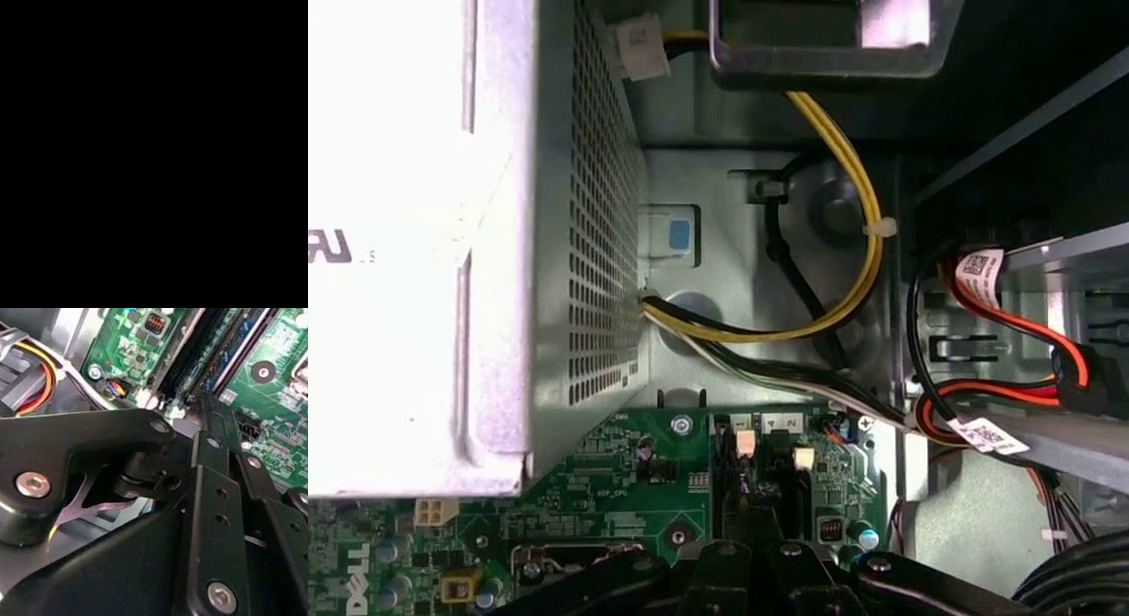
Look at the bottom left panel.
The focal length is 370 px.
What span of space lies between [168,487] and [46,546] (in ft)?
0.147

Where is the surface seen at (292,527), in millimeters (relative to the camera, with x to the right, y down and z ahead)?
(36, 17, 94)

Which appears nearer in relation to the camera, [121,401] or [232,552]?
[232,552]

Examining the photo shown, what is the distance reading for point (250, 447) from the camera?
0.206 metres

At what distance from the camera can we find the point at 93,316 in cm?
18.5

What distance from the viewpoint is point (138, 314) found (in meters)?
0.171

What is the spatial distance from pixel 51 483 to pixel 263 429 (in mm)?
148

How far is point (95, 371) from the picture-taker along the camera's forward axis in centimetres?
19.2

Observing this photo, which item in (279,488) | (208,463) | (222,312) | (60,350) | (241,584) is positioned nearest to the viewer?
(241,584)

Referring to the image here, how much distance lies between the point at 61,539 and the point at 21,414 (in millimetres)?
109

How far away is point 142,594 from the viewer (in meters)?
0.067

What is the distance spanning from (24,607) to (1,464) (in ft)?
0.099

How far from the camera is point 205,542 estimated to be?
0.075 m

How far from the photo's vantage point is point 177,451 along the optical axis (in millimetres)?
120

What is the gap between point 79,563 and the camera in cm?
6.8

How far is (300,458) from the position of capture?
0.679ft

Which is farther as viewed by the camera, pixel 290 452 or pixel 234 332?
pixel 290 452

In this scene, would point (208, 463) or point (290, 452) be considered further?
point (290, 452)

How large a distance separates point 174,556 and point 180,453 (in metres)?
0.048

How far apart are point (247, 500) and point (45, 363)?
0.379 feet

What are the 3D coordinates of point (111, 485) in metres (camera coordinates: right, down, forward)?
(-0.012, 0.007, 0.112)

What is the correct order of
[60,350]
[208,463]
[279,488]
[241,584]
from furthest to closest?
[279,488] > [60,350] > [208,463] > [241,584]

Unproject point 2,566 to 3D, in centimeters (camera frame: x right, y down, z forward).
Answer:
(-2.7, 1.9, 7.0)
